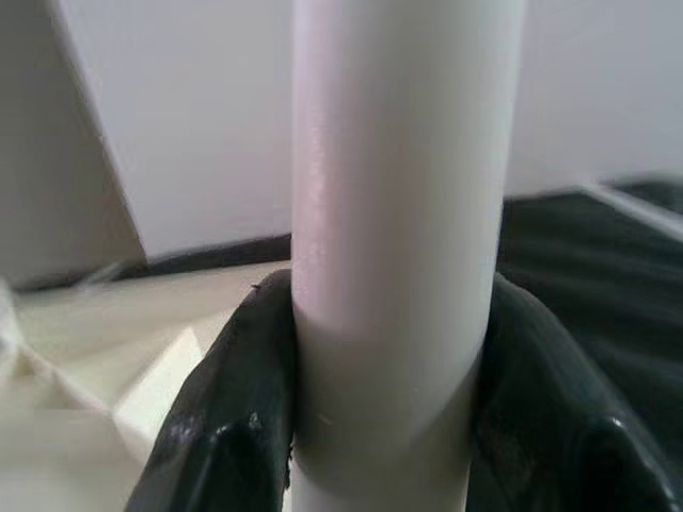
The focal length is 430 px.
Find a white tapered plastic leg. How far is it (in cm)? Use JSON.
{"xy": [407, 82], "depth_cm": 5.7}
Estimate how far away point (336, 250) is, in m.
0.063
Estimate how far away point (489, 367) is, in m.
0.068
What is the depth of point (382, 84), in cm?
5.7
